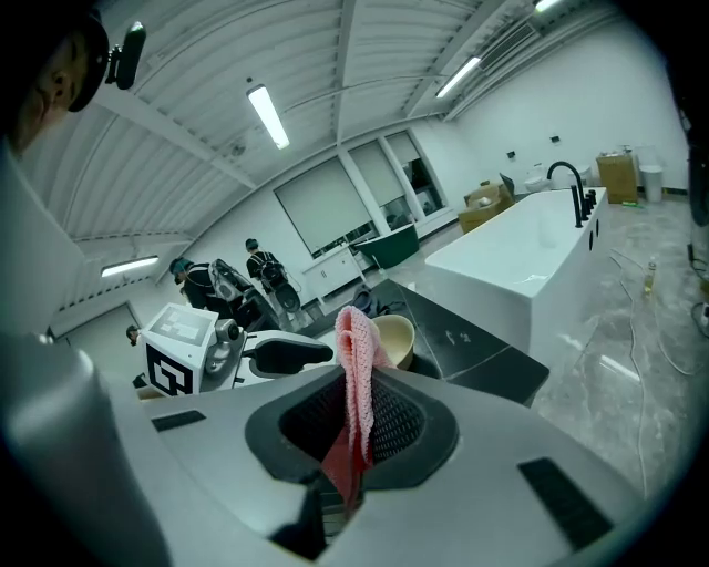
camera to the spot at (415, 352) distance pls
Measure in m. 0.23 m
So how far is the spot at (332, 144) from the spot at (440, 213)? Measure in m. 2.82 m
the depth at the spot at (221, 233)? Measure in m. 2.98 m
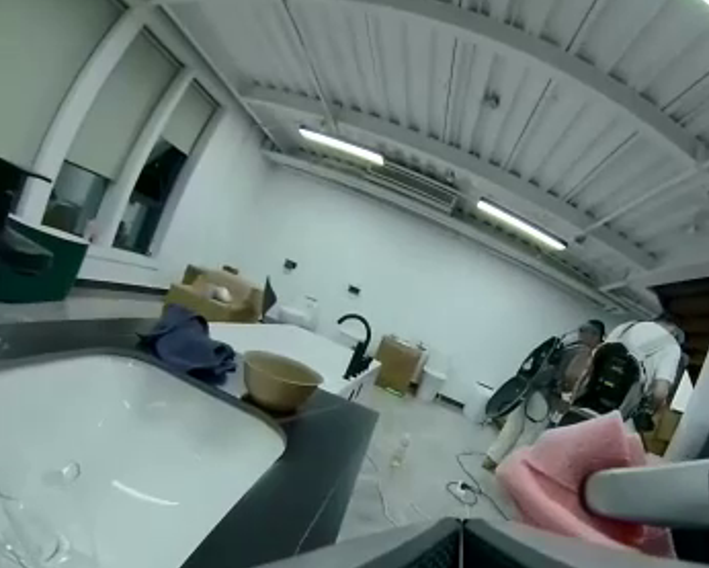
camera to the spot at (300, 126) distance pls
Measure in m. 4.16 m
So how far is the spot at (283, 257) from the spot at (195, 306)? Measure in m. 2.65 m
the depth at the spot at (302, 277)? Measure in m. 5.26 m
